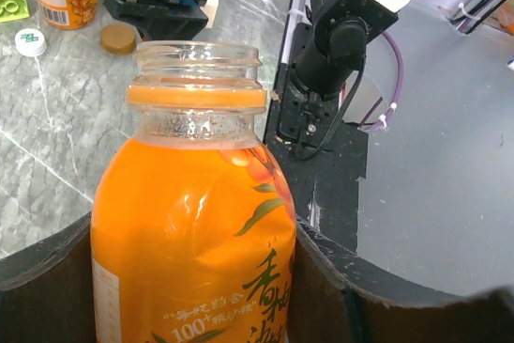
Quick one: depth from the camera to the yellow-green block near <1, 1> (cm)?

39.1

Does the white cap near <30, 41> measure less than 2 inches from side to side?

Yes

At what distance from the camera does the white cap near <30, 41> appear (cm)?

38.7

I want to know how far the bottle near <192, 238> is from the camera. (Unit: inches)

3.4

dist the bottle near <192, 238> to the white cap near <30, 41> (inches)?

15.2

